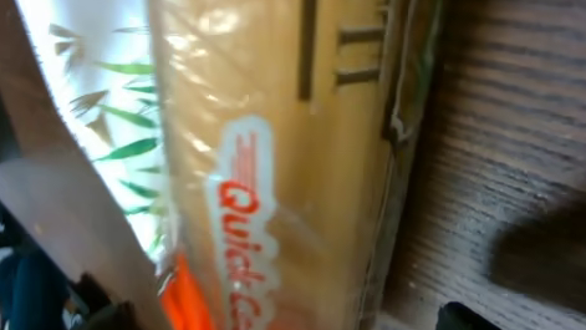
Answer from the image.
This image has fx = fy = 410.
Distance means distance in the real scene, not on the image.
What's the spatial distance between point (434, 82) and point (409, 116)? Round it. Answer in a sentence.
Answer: The estimated distance from point (409, 116) to point (434, 82) is 3 cm.
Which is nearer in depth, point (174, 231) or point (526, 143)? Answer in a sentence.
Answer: Looking at point (174, 231) and point (526, 143), the camera sits closer to point (526, 143).
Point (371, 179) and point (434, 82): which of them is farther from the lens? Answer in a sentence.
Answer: Between point (434, 82) and point (371, 179), the one that lies farther from the camera is point (434, 82).
